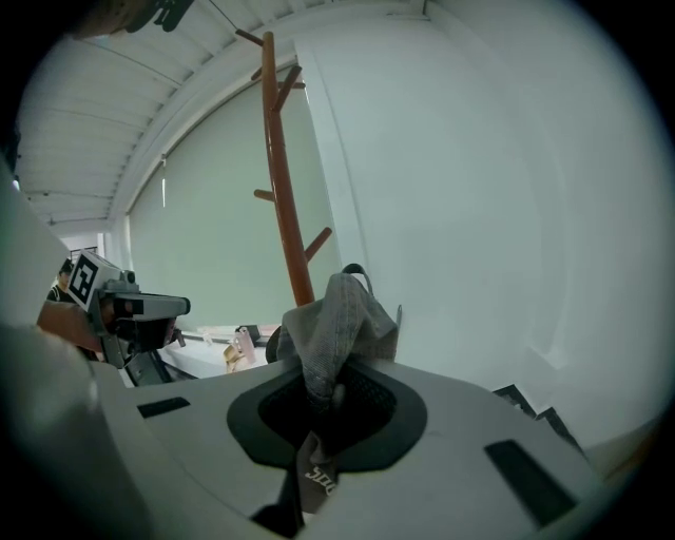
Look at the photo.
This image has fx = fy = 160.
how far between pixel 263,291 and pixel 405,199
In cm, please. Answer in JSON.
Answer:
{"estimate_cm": 92.0}
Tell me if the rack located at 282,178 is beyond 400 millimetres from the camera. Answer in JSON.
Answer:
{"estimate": false}
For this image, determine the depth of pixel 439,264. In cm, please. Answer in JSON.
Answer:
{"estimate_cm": 54.1}
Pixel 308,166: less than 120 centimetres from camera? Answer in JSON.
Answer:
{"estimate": true}
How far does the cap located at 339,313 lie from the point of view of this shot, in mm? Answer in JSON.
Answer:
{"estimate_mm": 90}
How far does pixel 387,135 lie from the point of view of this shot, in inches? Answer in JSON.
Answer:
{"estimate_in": 18.8}
